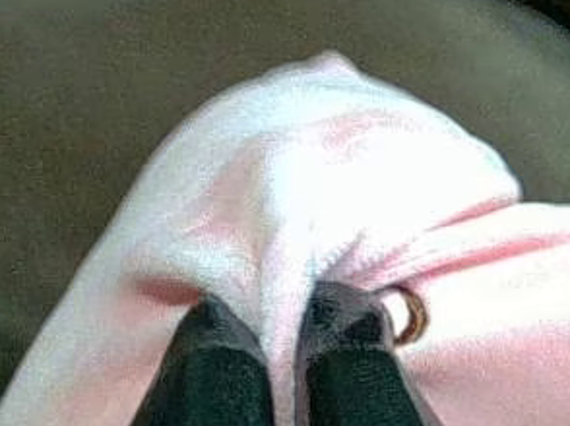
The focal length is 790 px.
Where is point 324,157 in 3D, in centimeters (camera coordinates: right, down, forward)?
(0.5, -0.8, 11.7)

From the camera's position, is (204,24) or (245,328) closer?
(245,328)

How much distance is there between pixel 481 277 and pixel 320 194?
0.032m

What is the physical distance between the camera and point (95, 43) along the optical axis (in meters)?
0.495

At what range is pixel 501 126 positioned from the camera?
500 millimetres

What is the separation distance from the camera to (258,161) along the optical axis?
118 millimetres

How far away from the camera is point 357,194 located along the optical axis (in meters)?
0.109

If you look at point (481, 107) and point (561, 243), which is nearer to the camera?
point (561, 243)

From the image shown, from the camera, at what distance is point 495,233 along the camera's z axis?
4.77 inches

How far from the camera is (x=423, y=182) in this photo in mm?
118

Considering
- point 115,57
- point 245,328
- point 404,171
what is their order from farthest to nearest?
point 115,57 → point 404,171 → point 245,328

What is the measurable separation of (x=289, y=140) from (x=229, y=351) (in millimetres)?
53

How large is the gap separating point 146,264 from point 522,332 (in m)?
0.054

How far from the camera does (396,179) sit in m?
0.116

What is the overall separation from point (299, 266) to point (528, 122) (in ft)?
1.461

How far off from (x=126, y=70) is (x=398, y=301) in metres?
0.388

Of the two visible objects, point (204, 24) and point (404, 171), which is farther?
point (204, 24)

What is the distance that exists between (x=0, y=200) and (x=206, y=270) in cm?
33.7

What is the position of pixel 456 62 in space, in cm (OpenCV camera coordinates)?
(11.4, -10.1, 55.9)

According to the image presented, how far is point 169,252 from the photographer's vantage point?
11.0 cm

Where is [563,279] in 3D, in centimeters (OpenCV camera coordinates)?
(4.0, 1.0, 12.0)

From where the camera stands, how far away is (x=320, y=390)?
0.245 feet

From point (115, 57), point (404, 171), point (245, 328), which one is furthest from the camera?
point (115, 57)
